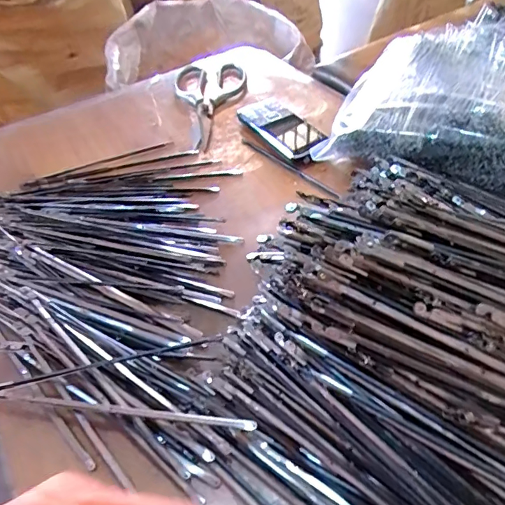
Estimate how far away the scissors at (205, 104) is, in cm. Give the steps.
Opposite edges: (203, 67), (203, 152)
Actual size across the view ≈ 10.6 cm
Size in the image = 152 - 67 = 85 px
Focal length ≈ 460 px
Depth = focal length · actual size / size in the image = 460 · 10.6 / 85 = 57.4 cm
